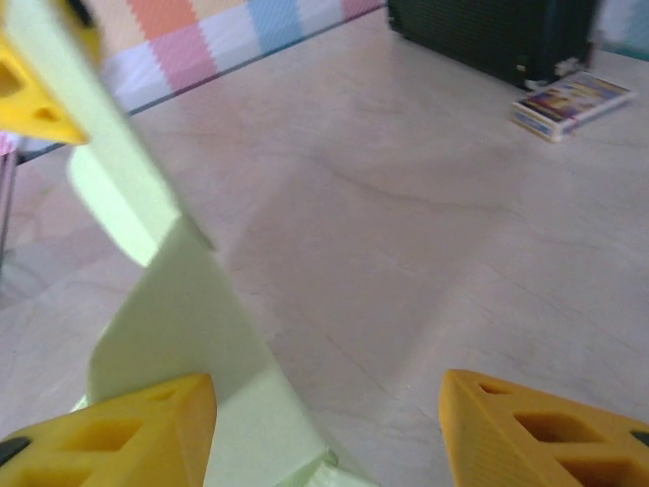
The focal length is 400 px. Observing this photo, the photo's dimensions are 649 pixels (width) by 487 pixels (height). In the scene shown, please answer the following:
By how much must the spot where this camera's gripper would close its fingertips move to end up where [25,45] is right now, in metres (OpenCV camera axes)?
(-0.085, -0.092, 0.019)

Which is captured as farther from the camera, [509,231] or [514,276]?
[509,231]

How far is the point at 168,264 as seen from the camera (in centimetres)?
8.4

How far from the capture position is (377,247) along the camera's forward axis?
0.328m

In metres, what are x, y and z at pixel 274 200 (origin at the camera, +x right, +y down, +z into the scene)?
(-0.046, -0.045, 0.401)

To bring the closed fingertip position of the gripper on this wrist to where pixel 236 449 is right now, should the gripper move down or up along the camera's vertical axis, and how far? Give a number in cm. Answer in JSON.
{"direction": "down", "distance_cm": 1.9}

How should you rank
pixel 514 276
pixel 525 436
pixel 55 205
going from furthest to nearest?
pixel 55 205
pixel 514 276
pixel 525 436

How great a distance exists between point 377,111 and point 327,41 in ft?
0.887

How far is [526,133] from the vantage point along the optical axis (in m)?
0.386

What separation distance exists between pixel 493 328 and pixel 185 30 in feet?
2.144

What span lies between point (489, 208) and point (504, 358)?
0.135 metres

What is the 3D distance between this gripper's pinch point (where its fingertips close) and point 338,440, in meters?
0.160

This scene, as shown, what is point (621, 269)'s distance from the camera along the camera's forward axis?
0.875 feet

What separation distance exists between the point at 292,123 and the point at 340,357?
1.079 ft

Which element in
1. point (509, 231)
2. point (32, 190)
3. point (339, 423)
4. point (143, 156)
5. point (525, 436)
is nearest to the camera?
point (525, 436)

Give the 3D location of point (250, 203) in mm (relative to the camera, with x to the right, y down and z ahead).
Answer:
(-70, -42, 405)

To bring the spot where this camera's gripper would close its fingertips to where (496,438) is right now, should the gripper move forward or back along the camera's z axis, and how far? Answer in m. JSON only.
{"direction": "back", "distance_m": 0.028}

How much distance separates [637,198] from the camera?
304 millimetres

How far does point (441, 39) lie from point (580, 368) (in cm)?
44.5

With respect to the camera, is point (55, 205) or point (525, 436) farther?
point (55, 205)

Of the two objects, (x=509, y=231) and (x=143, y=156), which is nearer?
(x=143, y=156)

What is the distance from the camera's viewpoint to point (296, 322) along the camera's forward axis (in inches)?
11.60

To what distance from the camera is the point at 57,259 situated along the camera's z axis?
0.412 m

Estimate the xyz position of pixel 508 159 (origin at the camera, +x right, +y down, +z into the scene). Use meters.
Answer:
(0.174, -0.079, 0.366)

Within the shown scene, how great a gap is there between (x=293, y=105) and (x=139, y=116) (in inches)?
10.47

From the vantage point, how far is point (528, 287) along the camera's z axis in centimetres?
27.2

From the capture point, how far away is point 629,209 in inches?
11.76
